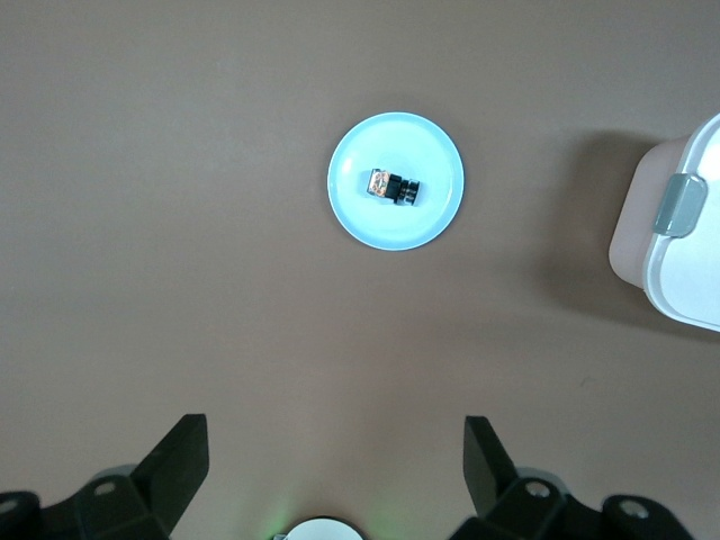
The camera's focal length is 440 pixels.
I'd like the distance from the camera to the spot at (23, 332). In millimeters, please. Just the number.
678
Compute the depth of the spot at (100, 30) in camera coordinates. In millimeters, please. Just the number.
593
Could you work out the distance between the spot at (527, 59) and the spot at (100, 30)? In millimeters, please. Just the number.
581
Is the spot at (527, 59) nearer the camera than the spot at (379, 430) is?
yes
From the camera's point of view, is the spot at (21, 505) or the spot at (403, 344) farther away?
spot at (403, 344)
